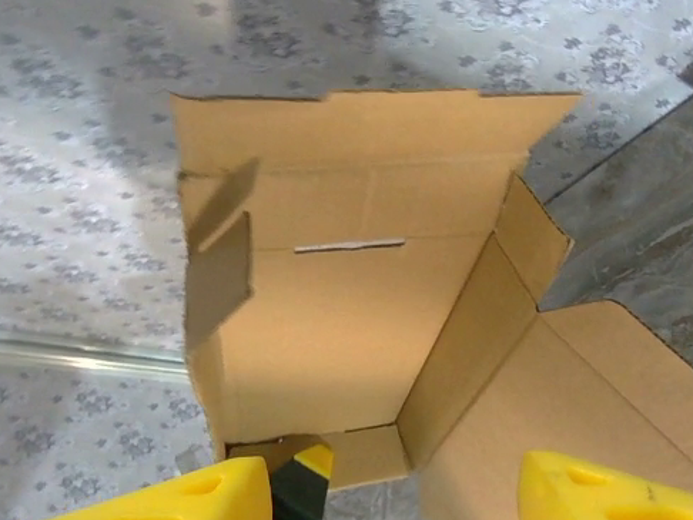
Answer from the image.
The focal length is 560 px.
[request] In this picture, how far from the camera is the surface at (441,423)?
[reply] 41 cm
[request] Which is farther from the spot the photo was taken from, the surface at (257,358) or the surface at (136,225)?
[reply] the surface at (136,225)
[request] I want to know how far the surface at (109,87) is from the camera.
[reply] 45 cm
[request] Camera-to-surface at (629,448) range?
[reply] 25 cm
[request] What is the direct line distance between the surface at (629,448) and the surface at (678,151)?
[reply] 35 cm
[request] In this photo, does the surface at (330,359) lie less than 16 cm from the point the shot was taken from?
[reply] no
